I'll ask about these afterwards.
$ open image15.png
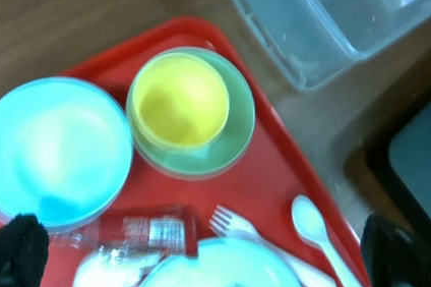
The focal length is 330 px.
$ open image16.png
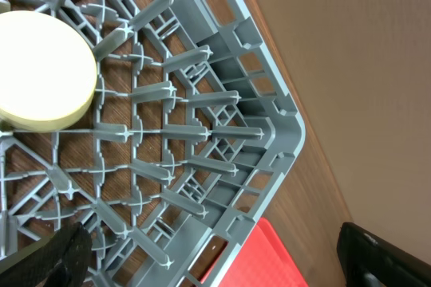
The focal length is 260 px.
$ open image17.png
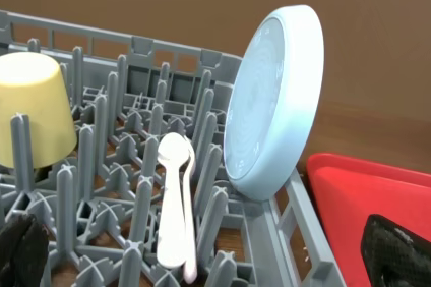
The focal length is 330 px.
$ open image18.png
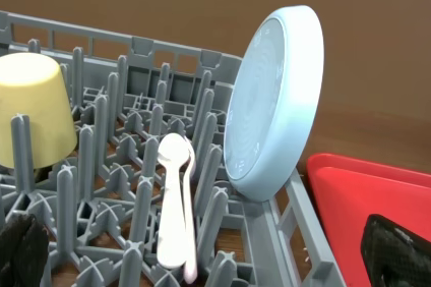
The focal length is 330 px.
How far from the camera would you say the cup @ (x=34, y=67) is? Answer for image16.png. around 5.4 in
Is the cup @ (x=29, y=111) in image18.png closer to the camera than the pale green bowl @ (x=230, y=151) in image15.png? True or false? true
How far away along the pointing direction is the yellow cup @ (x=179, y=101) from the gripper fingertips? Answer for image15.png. around 8.7 in
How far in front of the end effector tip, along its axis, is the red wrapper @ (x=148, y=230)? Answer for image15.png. around 5.5 in
